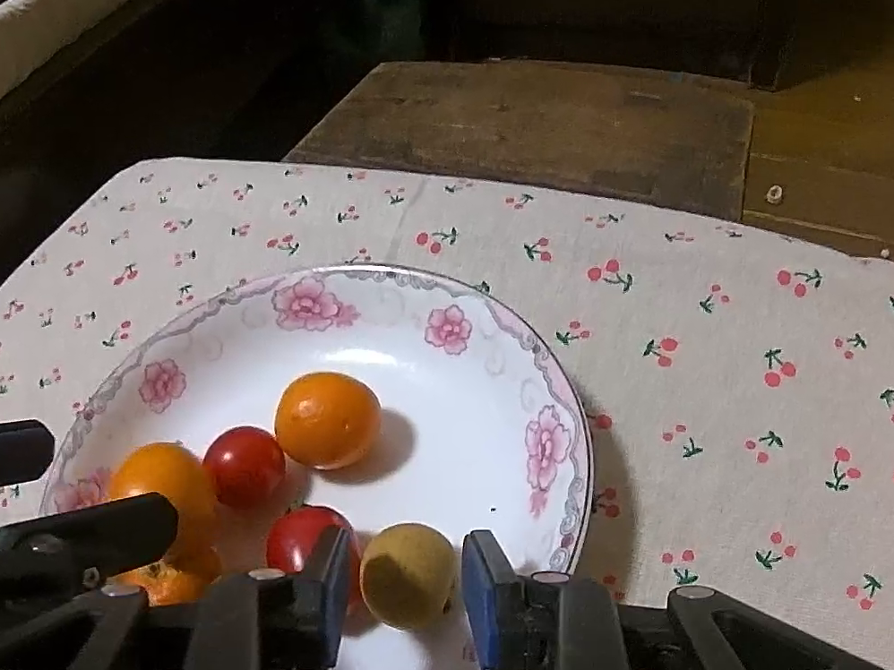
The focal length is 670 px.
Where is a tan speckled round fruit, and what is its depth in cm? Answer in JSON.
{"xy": [408, 561], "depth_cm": 17.1}
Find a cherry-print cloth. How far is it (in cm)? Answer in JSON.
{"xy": [877, 452], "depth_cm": 19.3}
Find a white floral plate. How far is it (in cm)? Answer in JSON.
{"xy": [484, 440], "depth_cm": 22.3}
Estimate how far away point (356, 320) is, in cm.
25.9
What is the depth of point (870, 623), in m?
0.161
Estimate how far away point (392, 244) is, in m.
0.309
